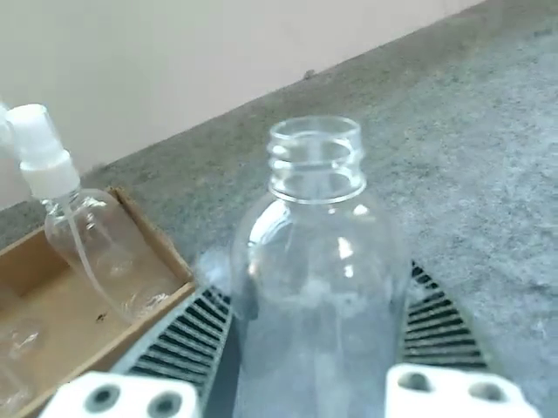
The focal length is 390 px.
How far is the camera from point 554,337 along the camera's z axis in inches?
7.59

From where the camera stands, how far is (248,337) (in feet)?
0.346

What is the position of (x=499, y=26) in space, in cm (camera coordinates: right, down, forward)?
(25.4, -20.9, 45.3)

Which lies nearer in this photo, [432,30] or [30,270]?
[30,270]

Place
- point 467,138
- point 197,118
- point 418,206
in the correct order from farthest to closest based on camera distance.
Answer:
point 197,118 → point 467,138 → point 418,206

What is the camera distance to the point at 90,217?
20.8 cm

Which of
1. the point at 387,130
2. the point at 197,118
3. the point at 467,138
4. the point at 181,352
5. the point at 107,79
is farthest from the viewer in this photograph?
the point at 197,118

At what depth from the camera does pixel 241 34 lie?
1.379 feet

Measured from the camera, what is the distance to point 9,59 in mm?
353

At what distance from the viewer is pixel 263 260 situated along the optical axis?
0.101 metres

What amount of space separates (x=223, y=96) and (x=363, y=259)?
387 mm

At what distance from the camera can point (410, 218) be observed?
27.1cm

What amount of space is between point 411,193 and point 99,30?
12.50 inches

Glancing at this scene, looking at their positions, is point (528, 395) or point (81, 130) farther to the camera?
point (81, 130)

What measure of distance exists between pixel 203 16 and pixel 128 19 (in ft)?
0.236

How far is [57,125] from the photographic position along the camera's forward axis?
39.9cm

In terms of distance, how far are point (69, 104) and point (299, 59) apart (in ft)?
0.827

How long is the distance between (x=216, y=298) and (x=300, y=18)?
40.3cm

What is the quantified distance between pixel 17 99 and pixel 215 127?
0.189m

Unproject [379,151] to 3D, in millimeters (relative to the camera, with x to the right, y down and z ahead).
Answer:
(86, -49, 335)

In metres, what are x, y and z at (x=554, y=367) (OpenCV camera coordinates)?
(0.129, 0.074, 0.183)

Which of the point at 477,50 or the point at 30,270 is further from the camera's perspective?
the point at 477,50

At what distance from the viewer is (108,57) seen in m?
0.383
